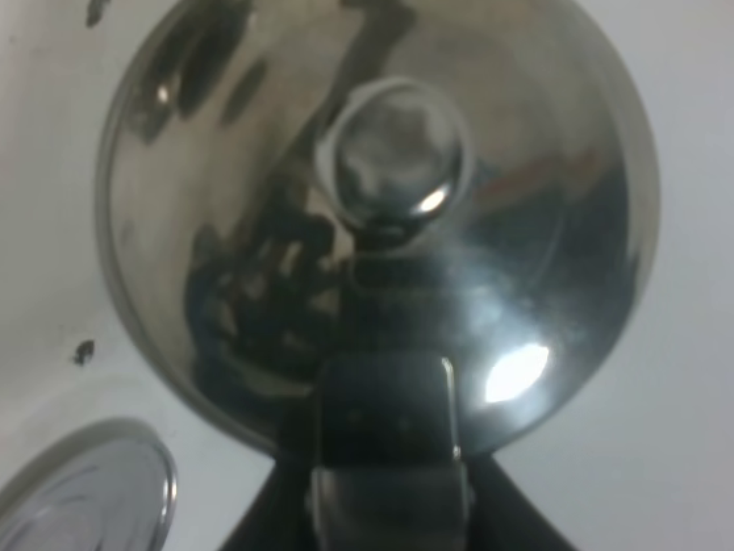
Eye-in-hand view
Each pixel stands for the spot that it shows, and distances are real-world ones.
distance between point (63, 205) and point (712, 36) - 28 centimetres
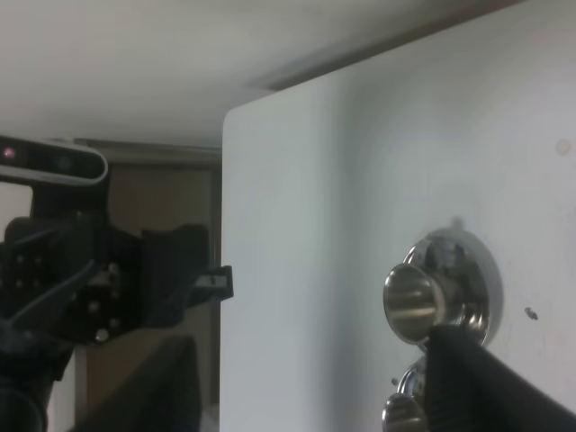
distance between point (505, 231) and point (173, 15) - 32 centimetres
